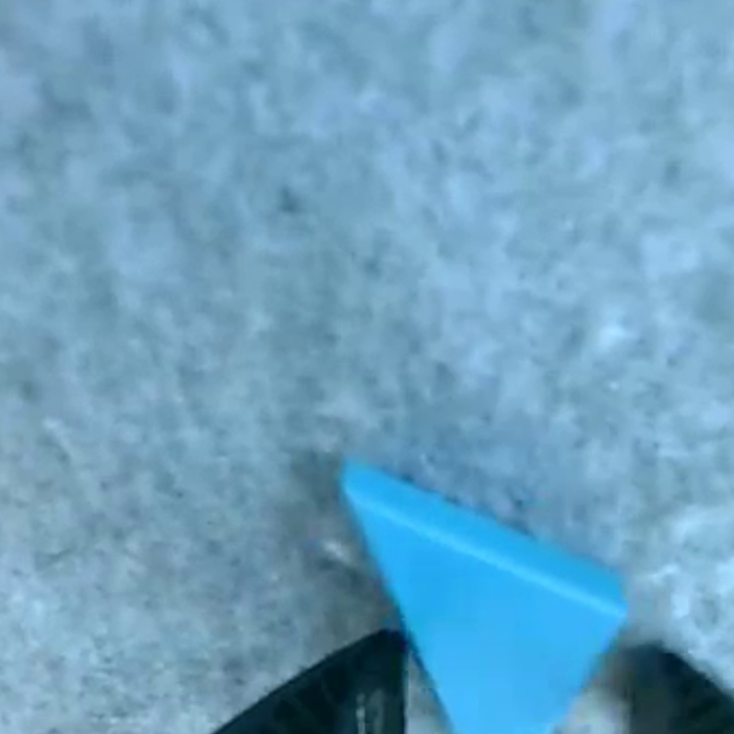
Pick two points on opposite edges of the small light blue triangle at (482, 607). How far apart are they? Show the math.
True size ≈ 2.1 cm
Opposite edges: (412, 640), (587, 560)
Size in pixels = √((587 − 412)² + (640 − 560)²) = 192 px
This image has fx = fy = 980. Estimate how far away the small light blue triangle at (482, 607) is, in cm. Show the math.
Distance from the camera = focal length × true size ÷ size in pixels = 980 × 2.1 ÷ 192 = 10.7 cm
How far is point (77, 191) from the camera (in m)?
0.10
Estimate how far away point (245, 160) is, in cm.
9.4
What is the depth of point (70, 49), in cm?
9.1
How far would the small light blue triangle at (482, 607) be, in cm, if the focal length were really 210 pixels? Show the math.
Distance from the camera = focal length × true size ÷ size in pixels = 210 × 2.1 ÷ 192 = 2.3 cm
